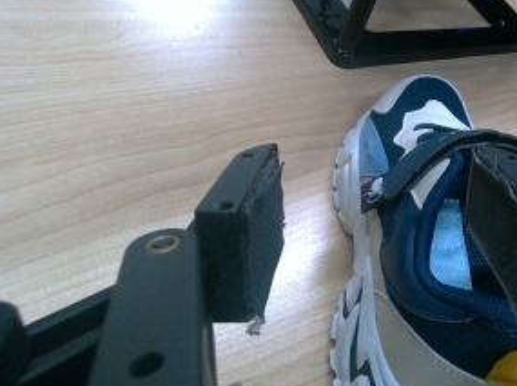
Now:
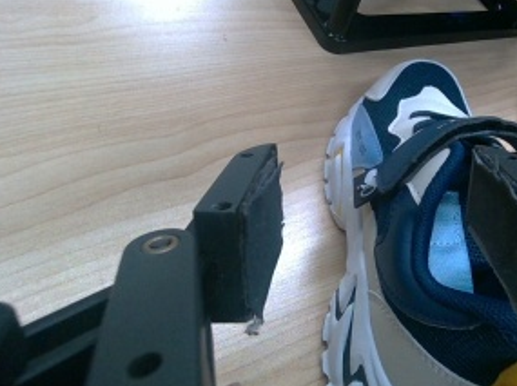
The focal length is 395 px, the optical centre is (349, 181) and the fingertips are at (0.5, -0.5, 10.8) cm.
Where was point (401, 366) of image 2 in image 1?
[404, 360]
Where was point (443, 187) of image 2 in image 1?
[444, 194]
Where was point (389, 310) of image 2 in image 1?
[392, 308]
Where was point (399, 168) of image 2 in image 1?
[403, 176]
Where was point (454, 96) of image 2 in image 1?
[456, 110]
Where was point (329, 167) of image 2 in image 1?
[337, 176]
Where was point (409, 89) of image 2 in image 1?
[413, 103]
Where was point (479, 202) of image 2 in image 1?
[478, 202]
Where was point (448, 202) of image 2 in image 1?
[450, 208]
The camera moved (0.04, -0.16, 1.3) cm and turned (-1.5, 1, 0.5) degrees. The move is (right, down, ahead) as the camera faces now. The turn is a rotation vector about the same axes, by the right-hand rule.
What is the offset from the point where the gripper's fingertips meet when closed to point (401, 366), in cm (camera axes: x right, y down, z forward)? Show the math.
Same point in image 1: (404, 360)
Lens distortion: small
Corrected for the turn = (404, 360) rotated by (1.5, -1, -0.5) degrees = (398, 347)
Disparity in y = 347 − 366 = -19 px
Pixels from centre = 347 − 181 = 166 px
Depth = (focal length × move down − pixels from centre × move ahead) / disparity = (395 × (-0.16) − 166 × 1.3) / (-19) = (-63.2 − 215.8) / (-19) = -279 / (-19) = 14.7 cm
Right of the camera = (x − centre x) × depth / focal length = (401 − 349) × 14.7 / 395 = 1.9 cm
Down from the camera = (y − centre y) × depth / focal length = (366 − 181) × 14.7 / 395 = 6.9 cm
From the fingertips = (right, down, depth) − fingertips = (1.9, 6.9, 14.7) − (0.5, -0.5, 10.8) = (1.4, 7.4, 3.9) cm
Between the fingers? no
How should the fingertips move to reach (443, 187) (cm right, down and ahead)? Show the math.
Same point in image 1: (444, 194)
Lens distortion: small
Corrected for the turn = (444, 194) rotated by (1.5, -1, -0.5) degrees = (437, 183)
Disparity in x = 437 − 443 = -6 px, too small to triangulate
Depth ≈ 14.5 cm
Right of the camera = (x − centre x) × depth / focal length = (443 − 349) × 14.5 / 395 = 3.5 cm
Down from the camera = (y − centre y) × depth / focal length = (187 − 181) × 14.5 / 395 = 0.2 cm
From the fingertips = (right, down, depth) − fingertips = (3.5, 0.2, 14.5) − (0.5, -0.5, 10.8) = (3.0, 0.7, 3.7) cm
Between the fingers? no
